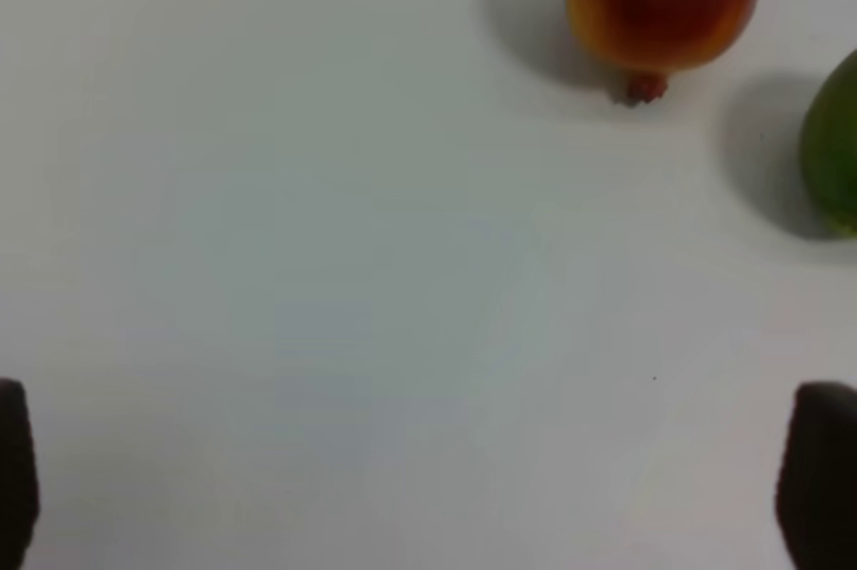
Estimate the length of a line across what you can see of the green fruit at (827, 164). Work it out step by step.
Physical size ≈ 6.0 cm
Opposite edges: (827, 78), (827, 225)
Size in the image = 225 - 78 = 147 px
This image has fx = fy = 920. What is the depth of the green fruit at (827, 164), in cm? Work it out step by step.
Depth = focal length * physical size / size in the image = 920 * 6.0 / 147 = 37.6 cm
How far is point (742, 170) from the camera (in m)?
0.415
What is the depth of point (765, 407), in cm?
36.0
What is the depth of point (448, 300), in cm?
38.0
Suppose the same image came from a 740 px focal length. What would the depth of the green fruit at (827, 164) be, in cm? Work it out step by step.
Depth = focal length * physical size / size in the image = 740 * 6.0 / 147 = 30.2 cm
